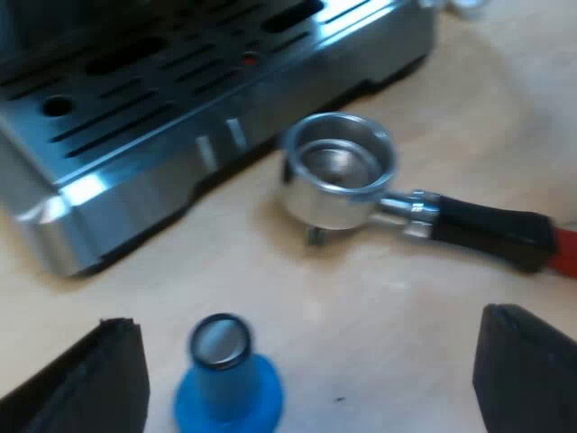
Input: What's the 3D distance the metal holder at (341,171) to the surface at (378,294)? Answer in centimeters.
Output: ~7.2 cm.
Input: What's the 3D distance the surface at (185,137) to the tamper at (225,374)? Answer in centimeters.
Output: ~14.9 cm.
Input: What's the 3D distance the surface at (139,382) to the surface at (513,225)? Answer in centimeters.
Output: ~24.4 cm.
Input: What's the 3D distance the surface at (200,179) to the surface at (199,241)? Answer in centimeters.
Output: ~3.6 cm.
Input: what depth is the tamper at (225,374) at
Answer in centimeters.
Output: ~20.3 cm.
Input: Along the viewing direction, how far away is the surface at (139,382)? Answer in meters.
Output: ~0.114 m.
